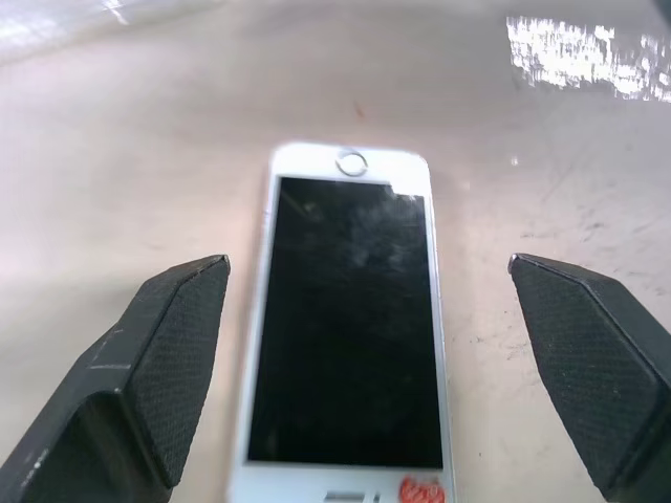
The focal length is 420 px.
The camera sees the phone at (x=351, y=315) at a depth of 12 cm.
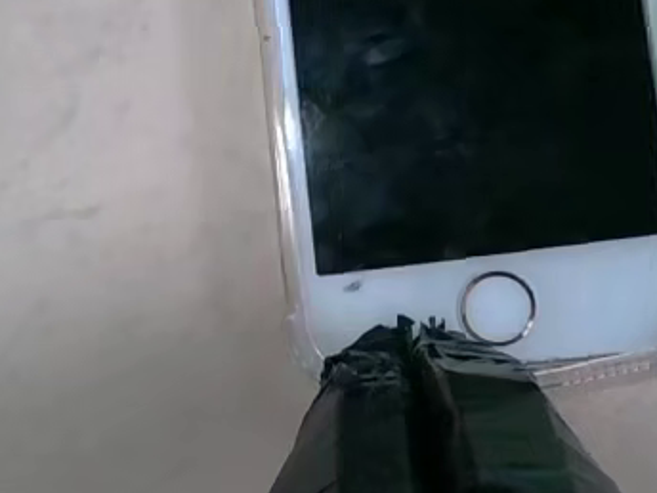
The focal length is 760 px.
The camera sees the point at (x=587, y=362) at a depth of 10 cm.
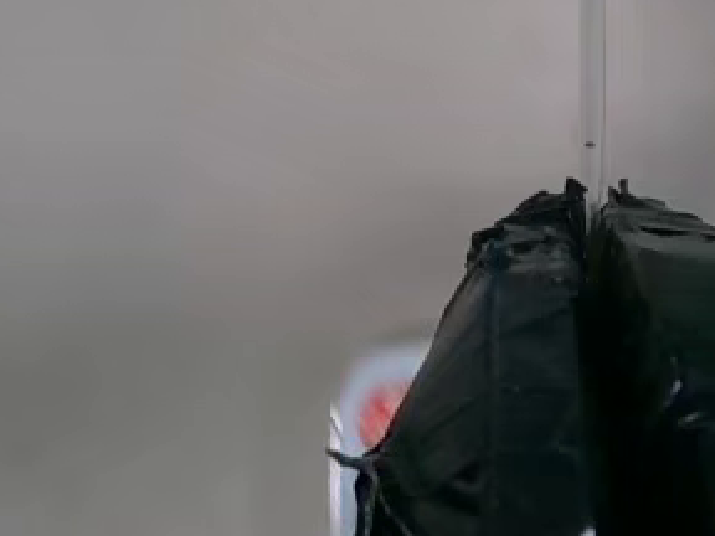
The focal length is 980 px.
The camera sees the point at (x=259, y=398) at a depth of 14 cm.
